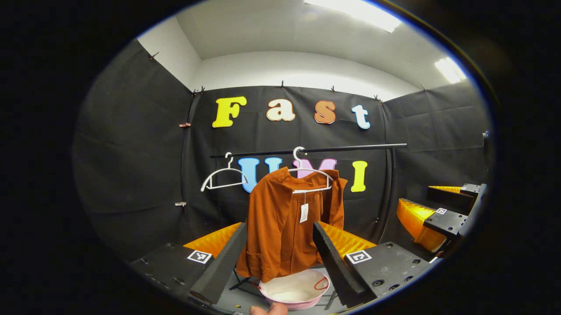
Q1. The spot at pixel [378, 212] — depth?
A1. approximately 106cm

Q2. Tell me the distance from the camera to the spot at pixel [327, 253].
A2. approximately 9cm

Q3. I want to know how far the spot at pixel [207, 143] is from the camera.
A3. approximately 106cm

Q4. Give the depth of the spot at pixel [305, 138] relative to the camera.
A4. approximately 110cm

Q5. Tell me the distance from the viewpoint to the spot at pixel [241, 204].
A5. approximately 101cm

